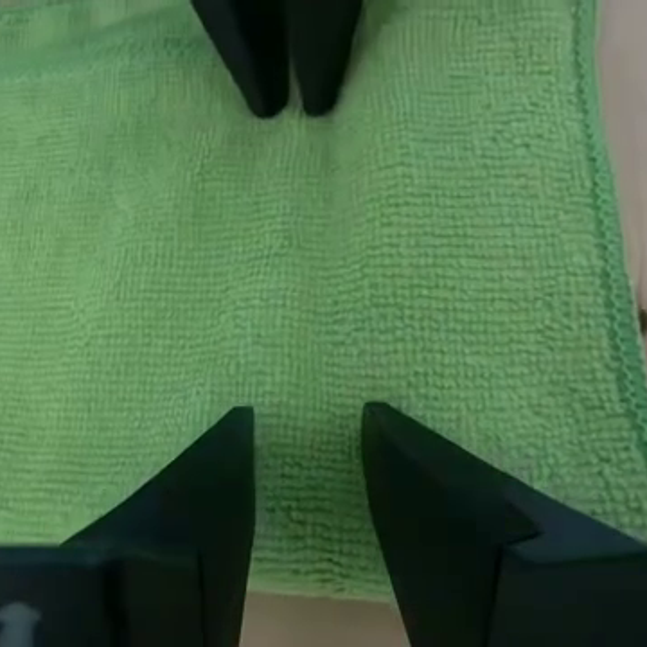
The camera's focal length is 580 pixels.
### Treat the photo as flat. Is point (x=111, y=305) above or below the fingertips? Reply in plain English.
In the photo, point (x=111, y=305) is above the fingertips.

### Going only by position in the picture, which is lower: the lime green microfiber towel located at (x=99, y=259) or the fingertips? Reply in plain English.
The fingertips are lower in the picture.

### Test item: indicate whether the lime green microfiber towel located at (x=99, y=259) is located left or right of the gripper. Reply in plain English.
Left, no doubt.

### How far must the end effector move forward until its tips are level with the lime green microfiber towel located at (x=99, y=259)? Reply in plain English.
The lime green microfiber towel located at (x=99, y=259) is 1.8 inches ahead.

